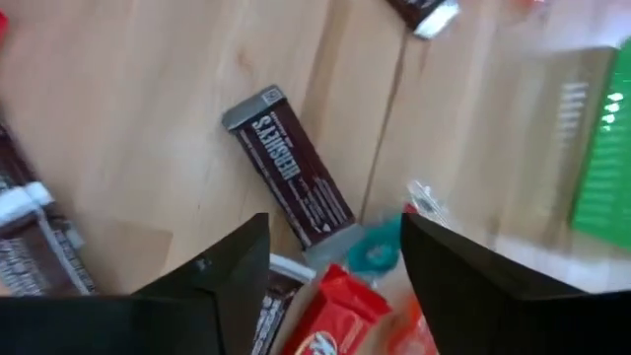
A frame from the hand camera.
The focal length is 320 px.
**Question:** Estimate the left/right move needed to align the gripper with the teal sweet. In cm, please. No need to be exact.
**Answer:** right 2

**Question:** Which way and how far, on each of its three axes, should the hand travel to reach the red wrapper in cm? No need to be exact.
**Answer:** left 0, down 6, forward 3

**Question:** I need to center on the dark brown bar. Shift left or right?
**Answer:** left

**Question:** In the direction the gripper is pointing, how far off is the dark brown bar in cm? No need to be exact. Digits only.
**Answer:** 5

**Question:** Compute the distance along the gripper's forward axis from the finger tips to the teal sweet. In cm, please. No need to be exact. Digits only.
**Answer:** 5

